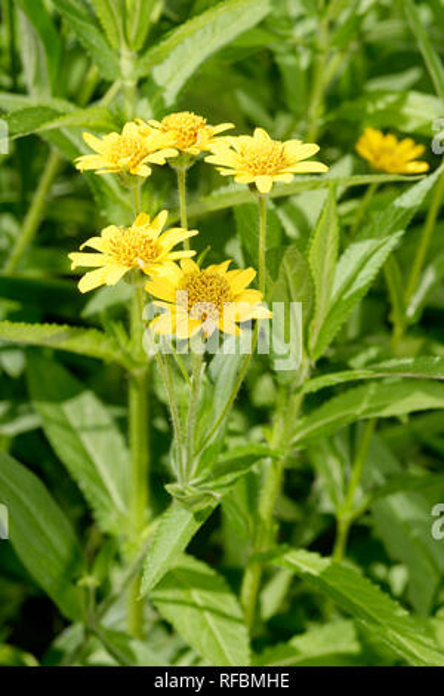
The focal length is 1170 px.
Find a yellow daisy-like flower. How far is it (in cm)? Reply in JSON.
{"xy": [130, 251], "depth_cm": 41.2}
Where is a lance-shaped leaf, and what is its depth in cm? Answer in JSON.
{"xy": [83, 440], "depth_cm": 59.3}
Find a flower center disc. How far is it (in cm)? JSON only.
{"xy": [204, 293], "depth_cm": 41.4}
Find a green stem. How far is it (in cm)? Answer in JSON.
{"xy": [138, 456], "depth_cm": 54.8}
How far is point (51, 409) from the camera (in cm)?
59.4
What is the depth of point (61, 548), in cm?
55.4
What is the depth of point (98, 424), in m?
0.600
